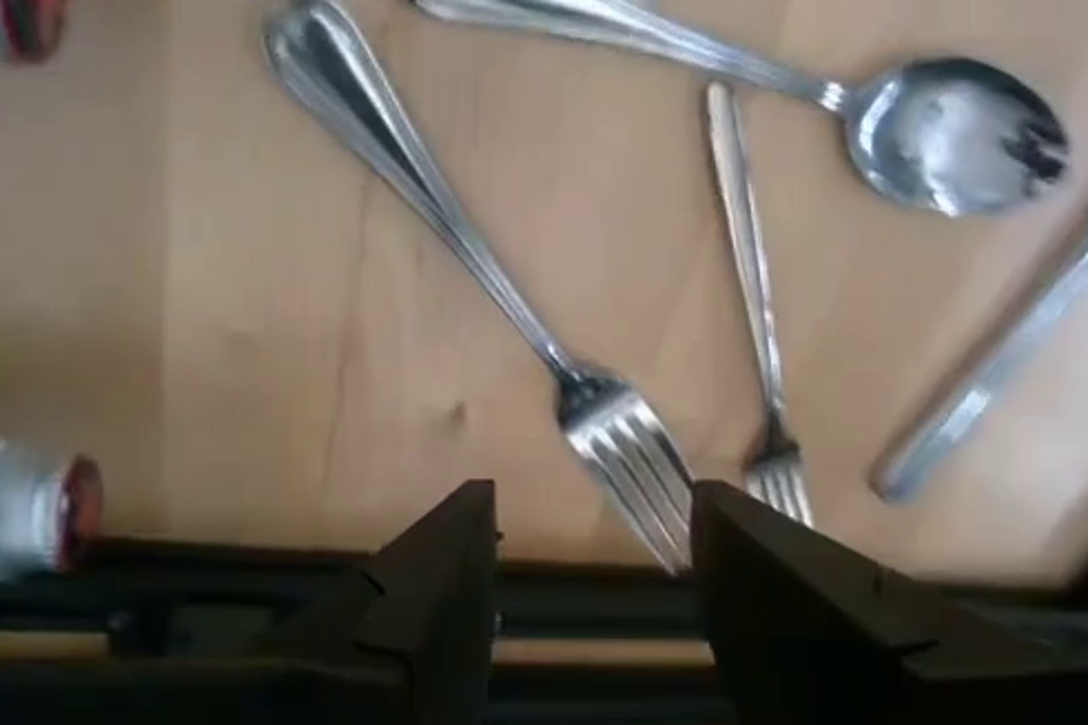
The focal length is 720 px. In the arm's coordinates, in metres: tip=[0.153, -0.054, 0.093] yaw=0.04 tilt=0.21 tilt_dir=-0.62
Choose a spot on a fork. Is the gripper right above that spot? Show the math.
Fork: at (477, 258)
Where the gripper would land: (493, 286)
Error right in the picture ~ -0.005 m
Error up in the picture ~ 0.009 m
Picture right, in the arm's axes = (cos(yaw), sin(yaw)) = (cos(0.04), sin(0.04)) = (0.999, 0.040)
Picture up, in the arm's axes = (-sin(yaw), cos(yaw)) = (-0.040, 0.999)
Move = error right * picture right + error up * picture up = -0.005 * (0.999, 0.040) + 0.009 * (-0.040, 0.999) = (-0.005, 0.009) m
Goal = tip + move = (0.153, -0.054) + (-0.005, 0.009) = (0.148, -0.045) m
Distance to move = sqrt((-0.005)**2 + 0.009**2) = 0.010 m
Lined up (within 0.02 m)? 0.010 < 0.02, so yes
